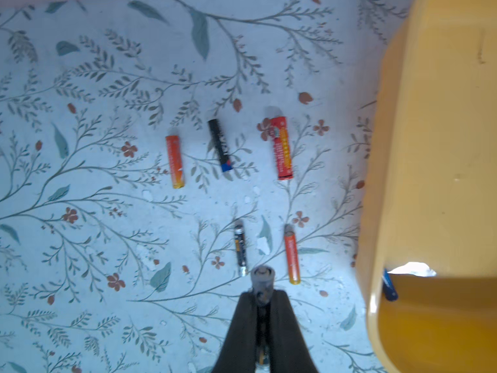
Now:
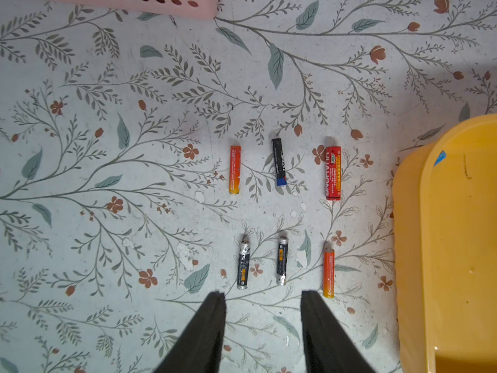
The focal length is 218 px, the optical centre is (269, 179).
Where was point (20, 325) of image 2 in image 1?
[18, 333]
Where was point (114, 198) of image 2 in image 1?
[68, 209]
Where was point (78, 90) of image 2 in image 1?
[9, 105]
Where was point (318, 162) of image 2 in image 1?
[265, 138]
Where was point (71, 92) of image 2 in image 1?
[3, 108]
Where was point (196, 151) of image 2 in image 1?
[135, 148]
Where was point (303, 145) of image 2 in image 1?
[246, 122]
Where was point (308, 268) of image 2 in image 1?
[272, 255]
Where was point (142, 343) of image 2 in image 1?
[124, 341]
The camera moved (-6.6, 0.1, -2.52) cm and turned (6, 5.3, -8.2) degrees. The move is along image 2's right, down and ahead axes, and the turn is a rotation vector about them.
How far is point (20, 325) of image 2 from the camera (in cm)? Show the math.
Match in image 1: (18, 333)
Lens distortion: small, but non-square pixels can throw off triangulation
Estimated depth ≈ 22.4 cm
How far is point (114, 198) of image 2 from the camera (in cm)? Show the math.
Match in image 1: (68, 209)
Lens distortion: small
Corrected for the turn = (68, 209) rotated by (-6, -5.3, 8.2) degrees = (19, 203)
Parallax in x = 19 - 114 = -95 px
Pixels from centre = 19 - 269 = -250 px
Depth = (focal length * move right - pixels from centre * move ahead) / parallax = (218 * (-6.6) - (-250) * (-2.52)) / (-95) = (-1438.8 - 630) / (-95) = -2068.8 / (-95) = 21.8 cm
